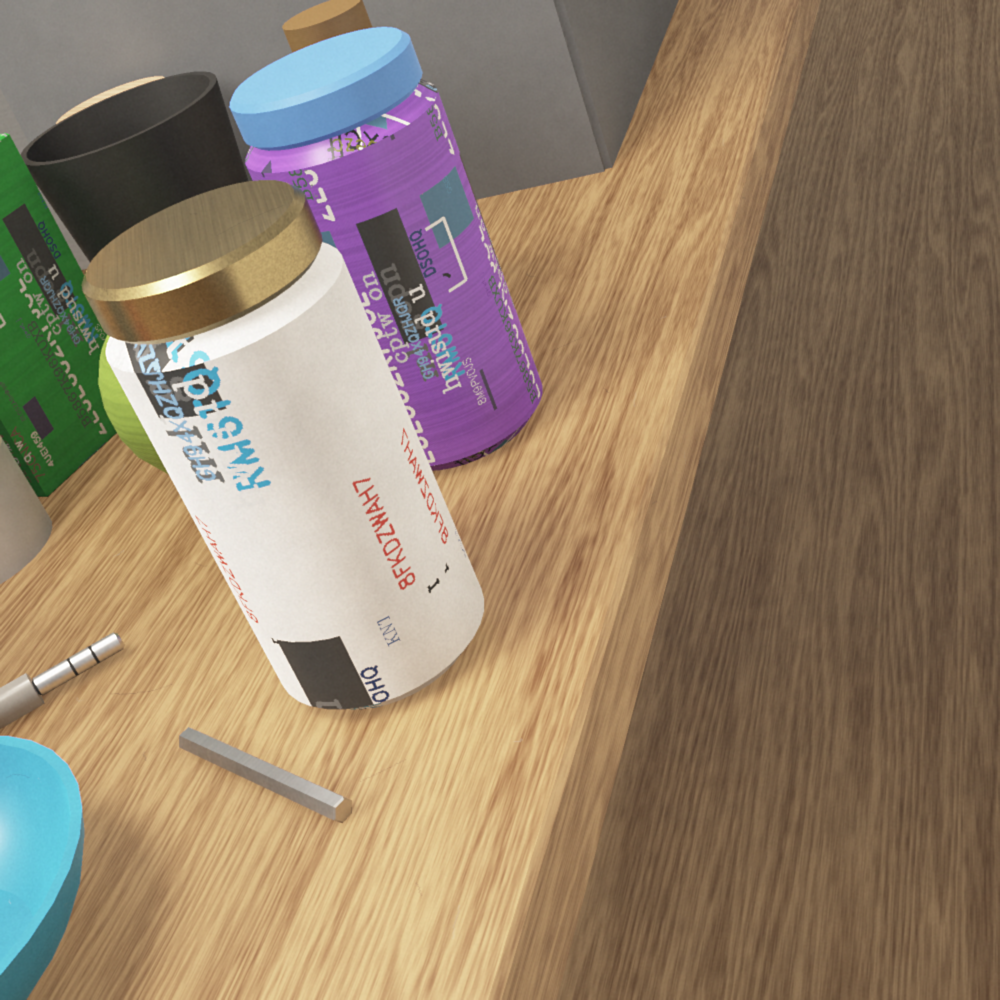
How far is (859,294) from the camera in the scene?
2.041m

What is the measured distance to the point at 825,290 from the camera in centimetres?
208.2

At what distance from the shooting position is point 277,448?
0.341 m

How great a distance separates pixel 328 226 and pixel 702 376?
15.2cm

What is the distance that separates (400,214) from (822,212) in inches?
77.98

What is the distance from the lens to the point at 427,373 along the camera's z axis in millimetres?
460

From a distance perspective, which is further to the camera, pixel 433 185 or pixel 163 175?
pixel 163 175

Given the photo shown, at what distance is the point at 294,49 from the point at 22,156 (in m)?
0.147

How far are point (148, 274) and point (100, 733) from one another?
161mm

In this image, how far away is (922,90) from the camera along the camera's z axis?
2.575 meters

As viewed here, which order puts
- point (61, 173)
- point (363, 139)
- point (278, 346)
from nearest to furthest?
point (278, 346), point (363, 139), point (61, 173)

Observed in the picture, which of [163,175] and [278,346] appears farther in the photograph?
[163,175]

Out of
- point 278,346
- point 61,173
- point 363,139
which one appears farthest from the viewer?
point 61,173

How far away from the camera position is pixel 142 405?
344 mm

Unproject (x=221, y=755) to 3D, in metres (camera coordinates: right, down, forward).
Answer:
(-0.076, 0.070, 0.388)

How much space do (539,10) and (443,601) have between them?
348 mm

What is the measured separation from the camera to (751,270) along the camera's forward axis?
2211mm

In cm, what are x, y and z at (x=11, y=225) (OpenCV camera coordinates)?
(-19.0, -10.7, 55.3)

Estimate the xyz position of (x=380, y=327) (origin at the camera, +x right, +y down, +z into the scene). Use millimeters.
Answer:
(-38, -55, 452)

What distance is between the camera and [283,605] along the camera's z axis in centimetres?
36.8

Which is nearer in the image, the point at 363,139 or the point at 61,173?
the point at 363,139

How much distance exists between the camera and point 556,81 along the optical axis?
2.120 ft

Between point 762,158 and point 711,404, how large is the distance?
184 millimetres
